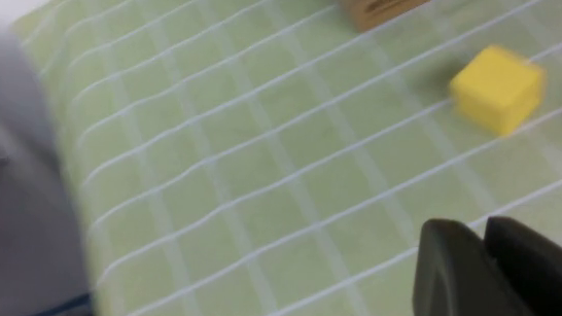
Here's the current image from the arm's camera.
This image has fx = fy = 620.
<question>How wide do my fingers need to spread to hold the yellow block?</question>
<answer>5.0 centimeters</answer>
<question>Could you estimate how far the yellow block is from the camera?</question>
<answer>37.2 centimeters</answer>
